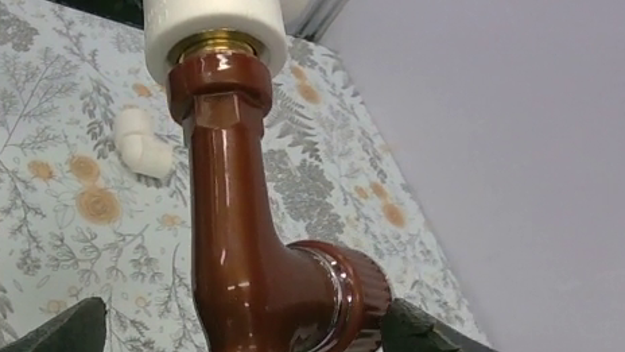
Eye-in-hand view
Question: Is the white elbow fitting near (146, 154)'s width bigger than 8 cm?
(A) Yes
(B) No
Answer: B

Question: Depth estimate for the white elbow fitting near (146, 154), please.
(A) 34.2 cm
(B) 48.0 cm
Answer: B

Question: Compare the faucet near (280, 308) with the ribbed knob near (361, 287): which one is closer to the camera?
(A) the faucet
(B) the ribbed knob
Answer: A

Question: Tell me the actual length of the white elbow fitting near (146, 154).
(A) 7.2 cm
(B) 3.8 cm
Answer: A

